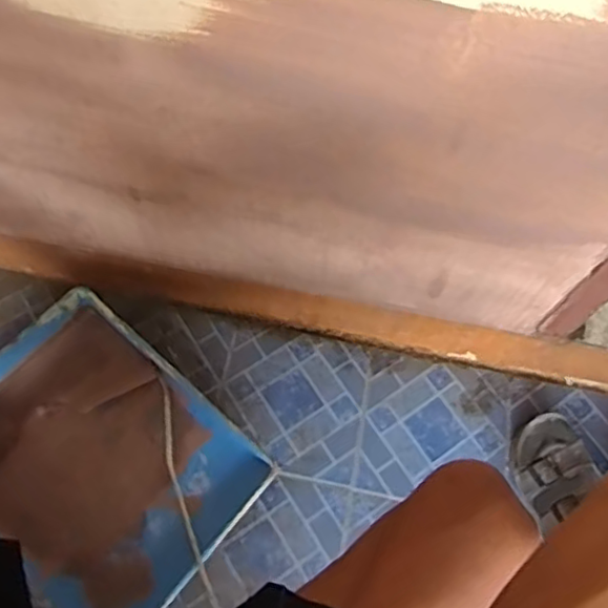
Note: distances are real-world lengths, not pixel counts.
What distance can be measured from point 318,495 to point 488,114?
1.802ft

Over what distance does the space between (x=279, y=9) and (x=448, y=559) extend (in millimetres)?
424

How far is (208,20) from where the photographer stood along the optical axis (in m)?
0.439

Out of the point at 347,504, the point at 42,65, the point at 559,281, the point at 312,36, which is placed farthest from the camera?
the point at 347,504

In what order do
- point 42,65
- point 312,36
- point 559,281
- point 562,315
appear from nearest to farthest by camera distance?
point 312,36 < point 42,65 < point 559,281 < point 562,315

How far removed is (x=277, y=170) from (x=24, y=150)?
0.906 ft

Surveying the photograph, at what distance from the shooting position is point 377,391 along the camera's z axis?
2.925 ft

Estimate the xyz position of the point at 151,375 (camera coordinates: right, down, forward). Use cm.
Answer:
(-20.5, 9.4, 84.8)

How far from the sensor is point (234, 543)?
31.81 inches

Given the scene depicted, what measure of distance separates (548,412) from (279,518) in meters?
0.390

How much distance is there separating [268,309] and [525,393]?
38.4 cm

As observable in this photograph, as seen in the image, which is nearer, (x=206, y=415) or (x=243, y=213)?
(x=243, y=213)

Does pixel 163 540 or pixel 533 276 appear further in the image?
pixel 163 540

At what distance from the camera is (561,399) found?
0.898 metres

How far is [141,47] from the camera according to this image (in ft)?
1.572

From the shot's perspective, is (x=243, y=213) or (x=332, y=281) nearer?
(x=243, y=213)

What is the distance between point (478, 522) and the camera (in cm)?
49.7

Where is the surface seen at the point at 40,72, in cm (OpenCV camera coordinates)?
(-22.9, -20.1, 52.4)

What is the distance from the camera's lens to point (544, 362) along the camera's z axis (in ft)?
2.907

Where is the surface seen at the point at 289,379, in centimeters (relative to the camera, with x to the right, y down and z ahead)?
(-2.1, 10.5, 88.9)

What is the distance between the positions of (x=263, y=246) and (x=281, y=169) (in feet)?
0.528

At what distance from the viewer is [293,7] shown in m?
0.417

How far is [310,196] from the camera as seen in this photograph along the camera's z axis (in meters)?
0.619
